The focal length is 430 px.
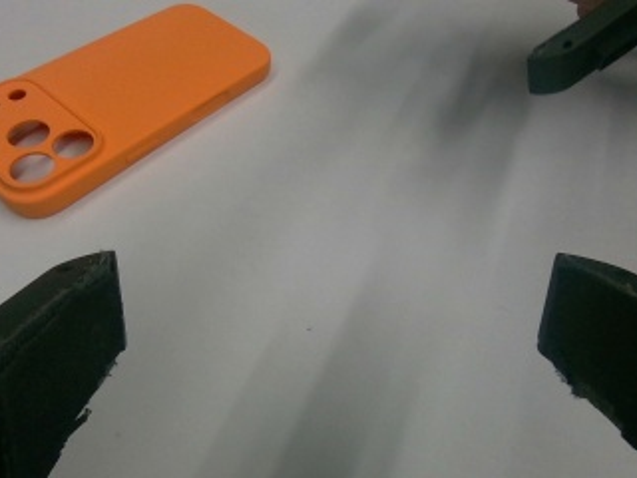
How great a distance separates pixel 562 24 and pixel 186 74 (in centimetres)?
26.9

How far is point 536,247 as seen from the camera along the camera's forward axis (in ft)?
0.67

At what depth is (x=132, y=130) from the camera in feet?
0.62

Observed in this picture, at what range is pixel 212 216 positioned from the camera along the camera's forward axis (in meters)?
0.18

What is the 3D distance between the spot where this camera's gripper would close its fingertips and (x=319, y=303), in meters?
0.06

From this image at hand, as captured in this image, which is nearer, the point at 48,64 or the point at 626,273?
the point at 626,273

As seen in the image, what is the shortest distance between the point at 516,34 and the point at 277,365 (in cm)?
27.8

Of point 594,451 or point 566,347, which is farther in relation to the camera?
point 594,451

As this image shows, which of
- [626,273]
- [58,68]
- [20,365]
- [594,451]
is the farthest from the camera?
[58,68]

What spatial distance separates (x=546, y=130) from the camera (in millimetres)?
250

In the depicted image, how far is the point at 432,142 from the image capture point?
0.759 feet

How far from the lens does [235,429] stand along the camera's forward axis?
0.463ft

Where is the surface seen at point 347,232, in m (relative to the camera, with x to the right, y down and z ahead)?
(0.012, -0.003, 0.191)

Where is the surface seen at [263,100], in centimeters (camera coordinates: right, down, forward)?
(-2.9, -7.4, 22.9)

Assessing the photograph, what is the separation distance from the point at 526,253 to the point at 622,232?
0.06 metres

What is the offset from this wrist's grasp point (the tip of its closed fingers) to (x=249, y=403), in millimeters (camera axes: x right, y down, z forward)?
(-26, 49, 32)

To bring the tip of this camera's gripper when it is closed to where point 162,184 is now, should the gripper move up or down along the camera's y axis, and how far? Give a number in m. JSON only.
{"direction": "up", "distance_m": 0.032}

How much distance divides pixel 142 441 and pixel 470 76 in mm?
257

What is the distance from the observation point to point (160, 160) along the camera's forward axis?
0.20 meters

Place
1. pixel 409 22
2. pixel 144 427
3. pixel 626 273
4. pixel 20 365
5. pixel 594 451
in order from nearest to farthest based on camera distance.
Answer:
pixel 20 365 < pixel 626 273 < pixel 144 427 < pixel 594 451 < pixel 409 22

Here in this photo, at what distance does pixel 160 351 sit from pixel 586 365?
0.13 m

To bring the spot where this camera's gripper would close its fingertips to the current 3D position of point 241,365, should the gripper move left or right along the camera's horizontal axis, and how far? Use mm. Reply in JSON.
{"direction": "left", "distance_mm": 30}

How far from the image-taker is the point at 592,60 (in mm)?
154

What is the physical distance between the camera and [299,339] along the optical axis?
0.16 metres

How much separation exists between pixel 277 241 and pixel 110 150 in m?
0.08

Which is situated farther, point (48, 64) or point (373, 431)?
point (48, 64)

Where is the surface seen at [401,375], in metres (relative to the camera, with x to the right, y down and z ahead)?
(0.030, 0.050, 0.161)
